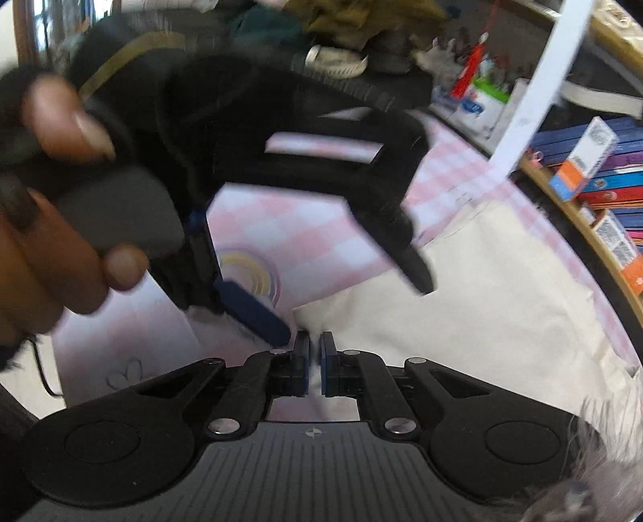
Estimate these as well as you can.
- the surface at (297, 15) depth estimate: 36.5 cm
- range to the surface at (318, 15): 35.5 cm
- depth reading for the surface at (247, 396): 6.8 cm
